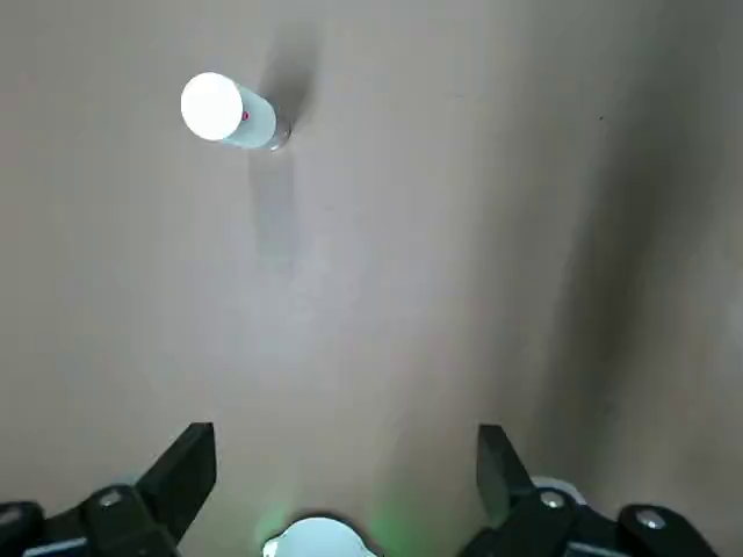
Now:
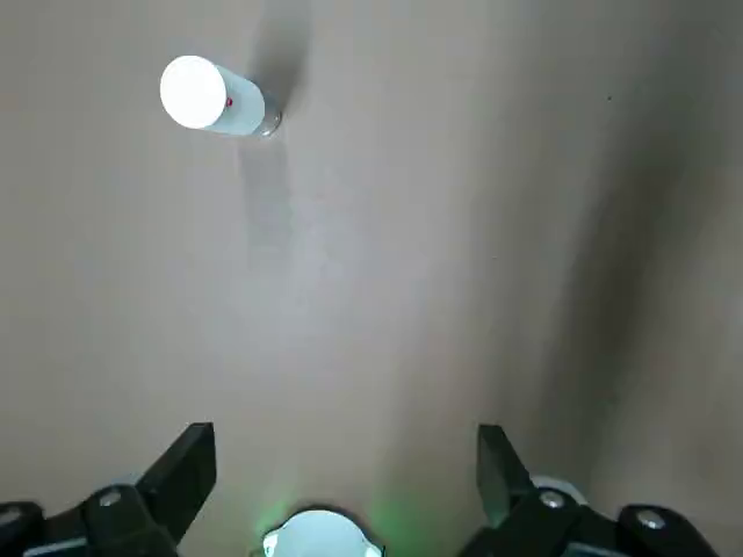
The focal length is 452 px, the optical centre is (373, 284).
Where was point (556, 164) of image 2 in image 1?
[552, 179]
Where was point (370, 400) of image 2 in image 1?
[371, 407]
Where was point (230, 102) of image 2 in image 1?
[246, 116]
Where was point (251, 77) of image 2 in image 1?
[263, 94]
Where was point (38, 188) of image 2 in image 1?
[54, 196]
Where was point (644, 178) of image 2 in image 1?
[636, 193]
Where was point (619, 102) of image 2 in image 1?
[611, 122]
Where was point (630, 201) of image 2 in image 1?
[623, 215]
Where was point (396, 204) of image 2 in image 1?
[399, 216]
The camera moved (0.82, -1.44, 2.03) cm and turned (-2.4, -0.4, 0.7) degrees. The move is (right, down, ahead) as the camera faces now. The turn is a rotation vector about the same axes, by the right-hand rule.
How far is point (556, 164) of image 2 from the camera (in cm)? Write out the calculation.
Match in image 1: (552, 179)
Lens distortion: small
Without the rotation = (552, 179) rotated by (2.4, 0.4, -0.7) degrees = (556, 156)
Shift in y = 156 − 164 = -8 px, too small to triangulate
Depth by eye ≈ 55.1 cm
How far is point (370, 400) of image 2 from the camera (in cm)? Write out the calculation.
Match in image 1: (371, 407)
Lens distortion: small
Without the rotation = (371, 407) rotated by (2.4, 0.4, -0.7) degrees = (376, 387)
Shift in y = 387 − 400 = -13 px
Pixels from centre = 387 − 284 = 103 px
Depth = (focal length × move down − pixels from centre × move ahead) ÷ shift = (452 × (-1.44) − 103 × 2.03) ÷ (-13) = (-650.88 − 209.09) ÷ (-13) = -859.97 ÷ (-13) = 66.2 cm
